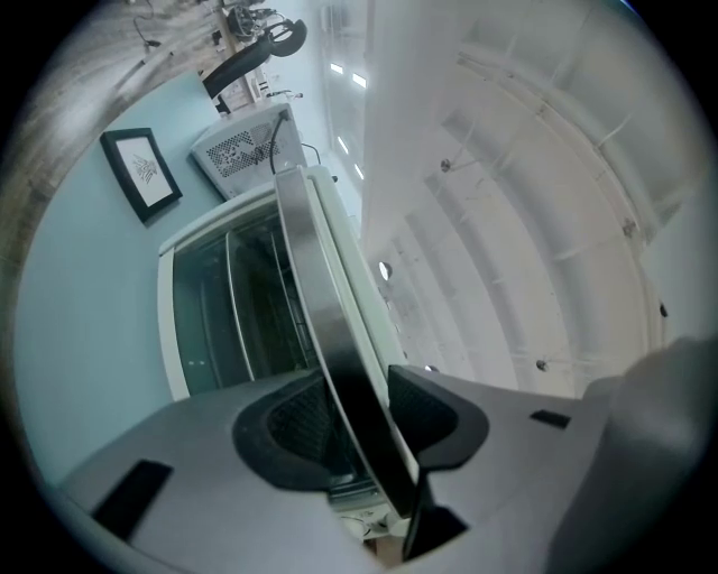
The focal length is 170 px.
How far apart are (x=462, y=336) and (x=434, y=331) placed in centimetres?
138.0

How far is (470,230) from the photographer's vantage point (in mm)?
2945

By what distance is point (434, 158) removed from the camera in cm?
281.7

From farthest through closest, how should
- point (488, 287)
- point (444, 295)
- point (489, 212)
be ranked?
point (444, 295)
point (488, 287)
point (489, 212)

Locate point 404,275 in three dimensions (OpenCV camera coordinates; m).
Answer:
(1.711, -0.387, 6.225)

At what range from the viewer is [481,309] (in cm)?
327.8

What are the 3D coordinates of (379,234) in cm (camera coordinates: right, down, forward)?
(68.0, -165.4, 536.1)

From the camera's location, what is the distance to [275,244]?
7.53 inches

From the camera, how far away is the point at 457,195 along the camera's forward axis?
287.1 cm

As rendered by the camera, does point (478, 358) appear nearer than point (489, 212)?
No

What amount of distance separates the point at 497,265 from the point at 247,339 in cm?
364.7

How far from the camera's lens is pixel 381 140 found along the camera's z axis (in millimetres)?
2361

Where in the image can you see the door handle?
[323, 315]

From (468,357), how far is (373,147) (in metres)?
5.581

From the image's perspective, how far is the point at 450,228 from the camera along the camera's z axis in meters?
3.405

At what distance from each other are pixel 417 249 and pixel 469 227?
208.2cm

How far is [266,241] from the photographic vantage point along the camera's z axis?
0.197 m

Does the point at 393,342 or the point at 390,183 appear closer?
the point at 393,342
